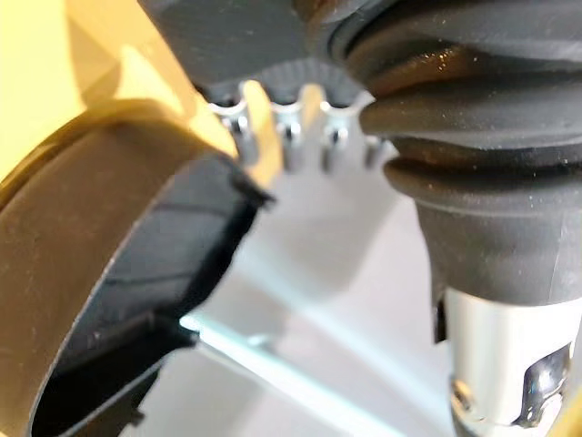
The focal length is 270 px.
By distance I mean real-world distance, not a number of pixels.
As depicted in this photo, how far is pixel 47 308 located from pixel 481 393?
142mm

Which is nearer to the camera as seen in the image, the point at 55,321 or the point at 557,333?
the point at 557,333

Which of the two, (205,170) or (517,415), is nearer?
(517,415)

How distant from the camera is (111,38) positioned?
0.098 meters

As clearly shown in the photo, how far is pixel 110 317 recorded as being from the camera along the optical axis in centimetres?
19.4

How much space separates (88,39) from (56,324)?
100 millimetres

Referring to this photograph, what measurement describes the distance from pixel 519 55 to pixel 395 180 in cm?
3.0

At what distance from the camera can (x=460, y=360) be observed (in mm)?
68

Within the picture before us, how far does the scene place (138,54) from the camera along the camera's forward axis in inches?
4.36

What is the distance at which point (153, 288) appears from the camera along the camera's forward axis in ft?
0.760

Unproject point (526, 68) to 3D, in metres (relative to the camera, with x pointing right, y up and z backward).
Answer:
(0.036, 0.025, -0.043)

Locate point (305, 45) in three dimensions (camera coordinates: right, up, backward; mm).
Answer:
(2, 49, -74)

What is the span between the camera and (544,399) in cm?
6.1

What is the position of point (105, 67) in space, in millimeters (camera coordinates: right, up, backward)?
(-72, 59, -101)

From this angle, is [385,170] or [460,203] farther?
[385,170]

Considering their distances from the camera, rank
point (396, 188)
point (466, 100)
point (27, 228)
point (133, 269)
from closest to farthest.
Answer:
point (466, 100) < point (396, 188) < point (27, 228) < point (133, 269)

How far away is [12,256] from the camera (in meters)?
0.108

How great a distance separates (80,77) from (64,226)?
52mm

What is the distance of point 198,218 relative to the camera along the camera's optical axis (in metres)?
0.246

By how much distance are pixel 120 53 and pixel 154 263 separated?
156 millimetres

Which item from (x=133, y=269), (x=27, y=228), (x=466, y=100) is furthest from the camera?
(x=133, y=269)

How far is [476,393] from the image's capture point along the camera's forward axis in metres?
0.066

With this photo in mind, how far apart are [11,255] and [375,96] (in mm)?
144
